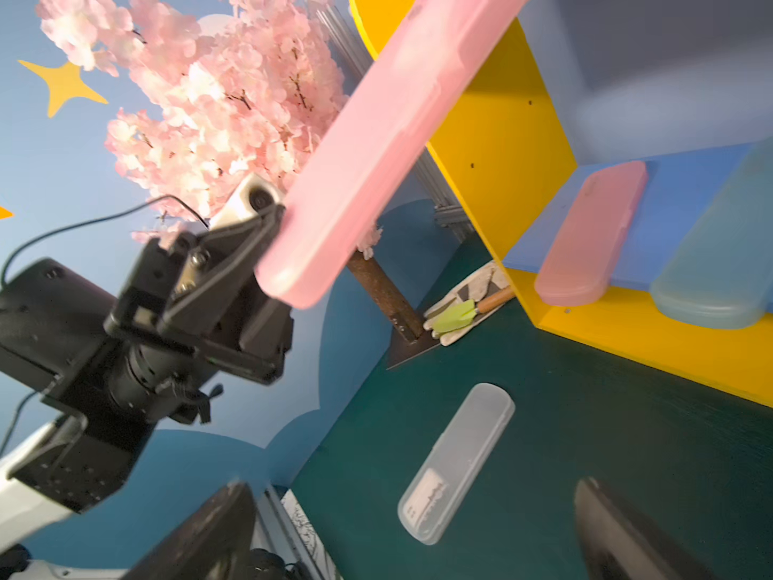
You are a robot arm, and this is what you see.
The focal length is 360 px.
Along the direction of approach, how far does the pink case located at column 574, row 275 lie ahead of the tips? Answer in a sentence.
That'd be 29.9cm.
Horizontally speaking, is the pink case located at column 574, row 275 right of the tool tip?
yes
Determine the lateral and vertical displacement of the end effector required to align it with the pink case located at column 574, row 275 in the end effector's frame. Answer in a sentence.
The gripper should go 17.9cm right and 6.2cm down.
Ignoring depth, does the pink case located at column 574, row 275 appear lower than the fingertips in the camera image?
No.
